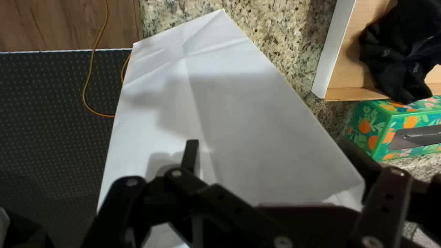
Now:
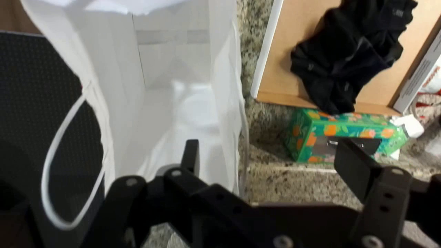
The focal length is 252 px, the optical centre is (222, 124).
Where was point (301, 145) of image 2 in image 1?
[376, 143]
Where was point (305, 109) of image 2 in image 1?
[374, 101]
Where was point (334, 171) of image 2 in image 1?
[411, 166]
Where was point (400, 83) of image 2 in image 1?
out of view
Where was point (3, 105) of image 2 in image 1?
[0, 135]
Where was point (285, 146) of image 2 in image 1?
hidden
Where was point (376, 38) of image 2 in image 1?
out of view
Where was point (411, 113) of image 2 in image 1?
out of view
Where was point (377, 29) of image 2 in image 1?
out of view
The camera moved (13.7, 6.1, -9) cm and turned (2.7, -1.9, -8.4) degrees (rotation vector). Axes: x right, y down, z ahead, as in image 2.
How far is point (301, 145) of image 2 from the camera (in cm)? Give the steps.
In image 1: (376, 143)
Lens distortion: small
With the camera's turn undone = (376, 143) rotated by (-2.7, 1.9, 8.4) degrees = (383, 179)
Parallax in x = 383 - 301 = 82 px
Pixels from centre = 383 - 222 = 161 px
Depth = (focal length * move right - pixels from centre * move ahead) / parallax = (252 * 13.7 - 161 * (-9)) / 82 = (3452.4 - (-1449)) / 82 = 4901.4 / 82 = 59.8 cm
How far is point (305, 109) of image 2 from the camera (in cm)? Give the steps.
In image 1: (374, 101)
Lens distortion: small
With the camera's turn undone = (374, 101) rotated by (-2.7, 1.9, 8.4) degrees = (386, 136)
Parallax in x = 386 - 305 = 81 px
Pixels from centre = 386 - 222 = 164 px
Depth = (focal length * move right - pixels from centre * move ahead) / parallax = (252 * 13.7 - 164 * (-9)) / 81 = (3452.4 - (-1476)) / 81 = 4928.4 / 81 = 60.8 cm
